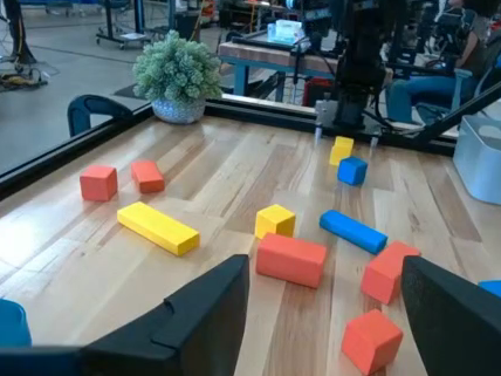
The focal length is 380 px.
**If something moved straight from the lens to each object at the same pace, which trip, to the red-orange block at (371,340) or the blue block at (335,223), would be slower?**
the blue block

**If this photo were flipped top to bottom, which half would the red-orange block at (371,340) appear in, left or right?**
right

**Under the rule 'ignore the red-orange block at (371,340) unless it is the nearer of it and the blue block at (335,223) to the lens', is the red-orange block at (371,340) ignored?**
no

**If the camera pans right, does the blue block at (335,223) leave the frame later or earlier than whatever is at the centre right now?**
later

